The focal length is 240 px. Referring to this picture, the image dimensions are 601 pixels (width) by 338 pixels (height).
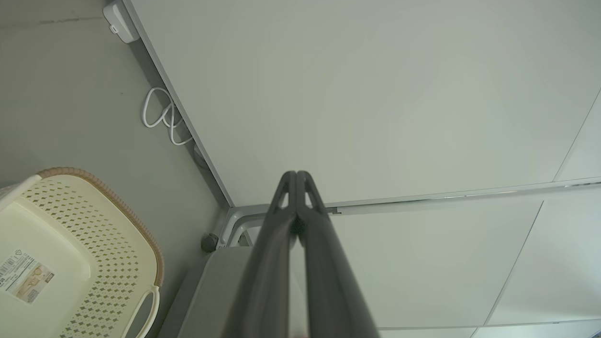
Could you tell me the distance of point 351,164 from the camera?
79.1 cm

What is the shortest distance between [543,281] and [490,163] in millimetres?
876

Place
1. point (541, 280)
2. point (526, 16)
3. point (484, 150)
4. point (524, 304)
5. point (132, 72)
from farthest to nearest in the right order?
point (524, 304) → point (541, 280) → point (484, 150) → point (132, 72) → point (526, 16)

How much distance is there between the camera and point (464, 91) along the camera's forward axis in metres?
0.610

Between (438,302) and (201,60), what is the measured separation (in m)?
1.591

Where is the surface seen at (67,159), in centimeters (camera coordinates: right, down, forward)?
(-46.2, -1.9, 45.0)

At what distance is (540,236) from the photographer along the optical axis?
0.890 meters

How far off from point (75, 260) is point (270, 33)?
634 mm

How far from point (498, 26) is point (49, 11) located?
97.2 cm

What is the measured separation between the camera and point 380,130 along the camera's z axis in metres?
0.704

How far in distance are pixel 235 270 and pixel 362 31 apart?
696 millimetres

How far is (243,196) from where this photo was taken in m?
0.930

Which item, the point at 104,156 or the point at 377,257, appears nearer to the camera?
the point at 104,156

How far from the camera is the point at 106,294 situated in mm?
441

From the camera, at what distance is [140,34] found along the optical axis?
22.91 inches

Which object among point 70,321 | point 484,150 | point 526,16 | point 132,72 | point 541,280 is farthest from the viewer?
point 541,280

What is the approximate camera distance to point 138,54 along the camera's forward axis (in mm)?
650

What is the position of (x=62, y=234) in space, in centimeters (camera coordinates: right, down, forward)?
(-43.5, 12.1, 41.6)

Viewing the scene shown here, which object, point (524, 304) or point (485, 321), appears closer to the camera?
point (524, 304)

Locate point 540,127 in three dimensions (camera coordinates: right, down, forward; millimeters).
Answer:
(706, -122, 648)

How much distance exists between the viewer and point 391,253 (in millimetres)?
1055

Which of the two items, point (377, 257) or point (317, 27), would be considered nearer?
point (317, 27)

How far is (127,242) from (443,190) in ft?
3.042
